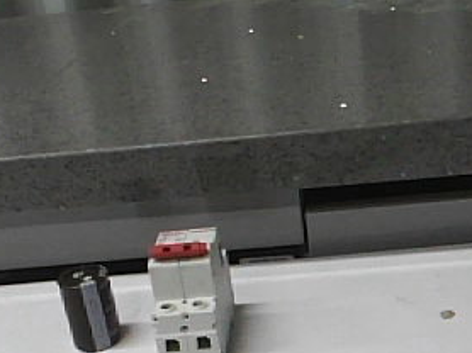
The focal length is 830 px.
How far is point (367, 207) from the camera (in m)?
0.58
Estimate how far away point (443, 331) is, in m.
0.48
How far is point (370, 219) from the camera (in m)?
0.58
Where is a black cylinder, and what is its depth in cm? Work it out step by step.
Pixel: (82, 284)
Endpoints: (80, 266), (100, 350)
Size in pixels = √((100 - 80)² + (350 - 266)²) = 86 px
Physical size ≈ 5.2 cm
Distance from the camera = focal length × physical size / size in pixels = 830 × 5.2 / 86 = 50.2 cm
